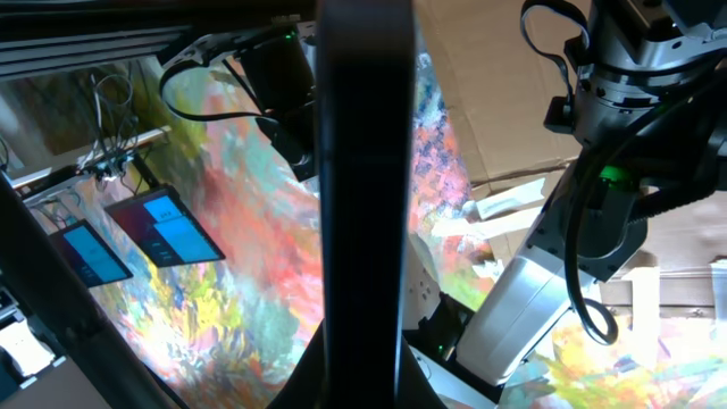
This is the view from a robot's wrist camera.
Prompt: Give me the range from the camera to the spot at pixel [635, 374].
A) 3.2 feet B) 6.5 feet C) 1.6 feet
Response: A

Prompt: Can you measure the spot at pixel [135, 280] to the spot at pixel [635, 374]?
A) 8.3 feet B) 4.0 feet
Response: A

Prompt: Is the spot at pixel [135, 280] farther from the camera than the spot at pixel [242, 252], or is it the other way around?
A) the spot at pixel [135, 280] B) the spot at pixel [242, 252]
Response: A

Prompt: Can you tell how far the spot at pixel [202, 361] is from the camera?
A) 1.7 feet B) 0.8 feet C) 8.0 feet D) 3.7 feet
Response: C

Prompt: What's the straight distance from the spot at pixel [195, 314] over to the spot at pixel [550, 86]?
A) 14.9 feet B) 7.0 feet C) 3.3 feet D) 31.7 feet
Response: B

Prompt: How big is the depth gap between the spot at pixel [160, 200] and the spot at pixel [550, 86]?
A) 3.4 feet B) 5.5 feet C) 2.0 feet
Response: C

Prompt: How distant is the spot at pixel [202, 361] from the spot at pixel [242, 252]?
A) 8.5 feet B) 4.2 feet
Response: B

